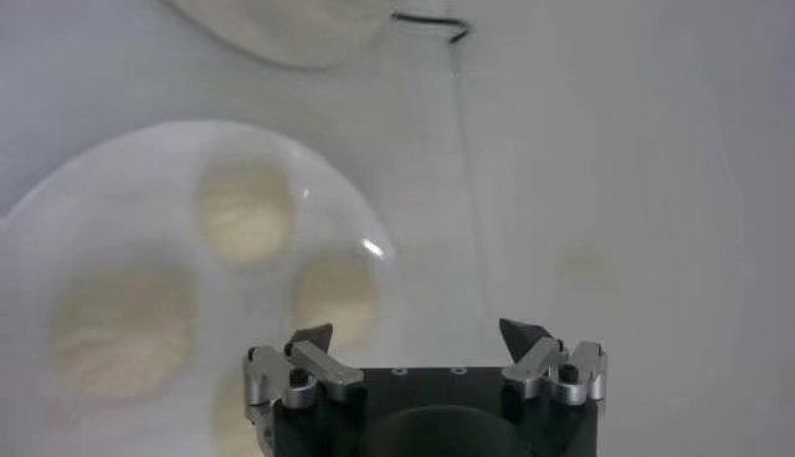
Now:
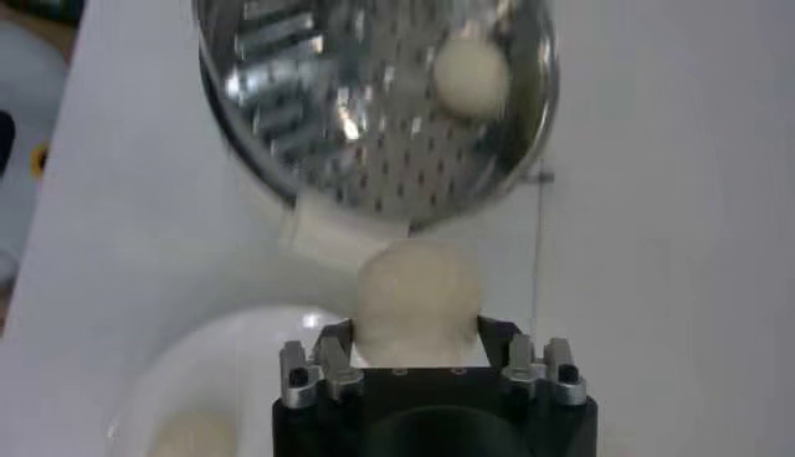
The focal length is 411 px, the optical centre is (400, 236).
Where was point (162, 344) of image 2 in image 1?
[37, 178]
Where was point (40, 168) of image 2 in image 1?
out of view
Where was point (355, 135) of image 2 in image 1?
out of view
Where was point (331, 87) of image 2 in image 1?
out of view
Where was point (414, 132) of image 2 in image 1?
out of view
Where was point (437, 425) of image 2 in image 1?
on the gripper
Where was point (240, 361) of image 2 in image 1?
[176, 203]
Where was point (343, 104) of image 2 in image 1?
out of view
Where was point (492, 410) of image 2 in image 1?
on the gripper
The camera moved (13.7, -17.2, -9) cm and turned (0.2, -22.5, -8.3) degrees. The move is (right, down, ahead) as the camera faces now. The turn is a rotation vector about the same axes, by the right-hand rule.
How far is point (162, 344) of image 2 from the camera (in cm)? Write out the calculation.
Match in image 1: (37, 178)
Lens distortion: small
Corrected for the turn = (37, 178) rotated by (-0.2, 22.5, 8.3) degrees = (267, 160)
Parallax in y = 160 − 344 = -184 px
Pixels from centre = 160 − 236 = -76 px
Depth = (focal length × move down − pixels from centre × move ahead) ÷ parallax = (411 × (-17.2) − (-76) × (-9)) ÷ (-184) = (-7069.2 − 684) ÷ (-184) = -7753.2 ÷ (-184) = 42.1 cm
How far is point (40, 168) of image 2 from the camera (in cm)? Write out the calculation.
Match in image 1: out of view, so can't triangulate
Depth ≈ 79.8 cm
